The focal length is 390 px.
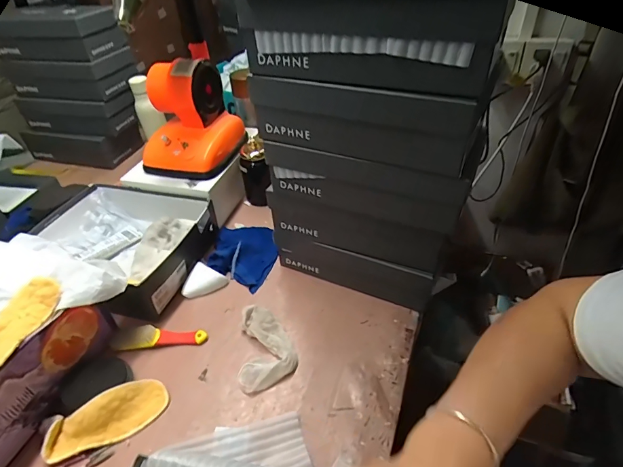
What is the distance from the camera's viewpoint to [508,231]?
1.094 m

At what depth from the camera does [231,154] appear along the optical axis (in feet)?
3.001

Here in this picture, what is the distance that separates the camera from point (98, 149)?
3.492 ft

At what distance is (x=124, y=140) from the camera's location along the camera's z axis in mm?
1098

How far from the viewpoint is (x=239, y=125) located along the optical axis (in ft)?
3.093

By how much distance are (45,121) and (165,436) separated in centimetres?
96.9

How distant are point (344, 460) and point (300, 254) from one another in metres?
0.349

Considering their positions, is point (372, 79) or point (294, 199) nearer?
point (372, 79)

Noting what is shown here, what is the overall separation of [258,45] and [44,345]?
1.636 ft

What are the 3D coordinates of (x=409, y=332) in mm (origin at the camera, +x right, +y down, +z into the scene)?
(165, 167, 654)

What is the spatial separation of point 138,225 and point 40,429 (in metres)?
0.444

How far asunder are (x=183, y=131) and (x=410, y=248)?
546 millimetres

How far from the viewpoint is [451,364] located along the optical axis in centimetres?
93.7

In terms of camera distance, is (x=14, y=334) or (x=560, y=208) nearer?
(x=14, y=334)

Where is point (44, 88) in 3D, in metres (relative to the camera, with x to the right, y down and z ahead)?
(-0.700, -0.380, 1.020)

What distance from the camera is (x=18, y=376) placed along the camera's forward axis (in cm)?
50.2

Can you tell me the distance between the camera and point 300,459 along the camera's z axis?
50.7 centimetres

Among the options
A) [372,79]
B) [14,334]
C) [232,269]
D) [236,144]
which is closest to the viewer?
[372,79]

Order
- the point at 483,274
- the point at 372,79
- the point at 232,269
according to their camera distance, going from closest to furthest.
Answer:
the point at 372,79, the point at 232,269, the point at 483,274

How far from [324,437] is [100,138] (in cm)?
93.8

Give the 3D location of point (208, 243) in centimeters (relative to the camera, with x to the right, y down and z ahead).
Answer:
(-21.9, 2.1, 82.9)

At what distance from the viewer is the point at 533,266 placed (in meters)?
1.144

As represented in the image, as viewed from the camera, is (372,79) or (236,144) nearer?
(372,79)
